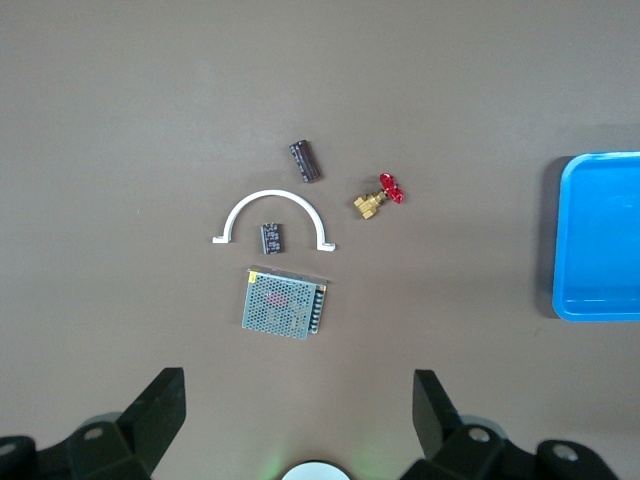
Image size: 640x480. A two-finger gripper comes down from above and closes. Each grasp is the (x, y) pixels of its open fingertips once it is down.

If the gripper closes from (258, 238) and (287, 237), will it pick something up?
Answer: Yes

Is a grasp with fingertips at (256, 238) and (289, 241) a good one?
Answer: Yes

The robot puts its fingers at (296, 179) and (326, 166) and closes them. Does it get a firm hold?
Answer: Yes

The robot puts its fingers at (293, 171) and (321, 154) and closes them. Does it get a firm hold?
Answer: Yes

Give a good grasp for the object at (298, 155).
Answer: [[292, 167], [319, 155]]

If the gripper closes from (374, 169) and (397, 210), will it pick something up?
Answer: Yes

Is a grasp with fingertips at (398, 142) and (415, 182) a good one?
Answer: No

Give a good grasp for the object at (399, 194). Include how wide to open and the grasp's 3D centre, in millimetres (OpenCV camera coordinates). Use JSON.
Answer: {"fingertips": [[378, 194], [401, 181]], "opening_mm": 41, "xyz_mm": [104, -88, 610]}

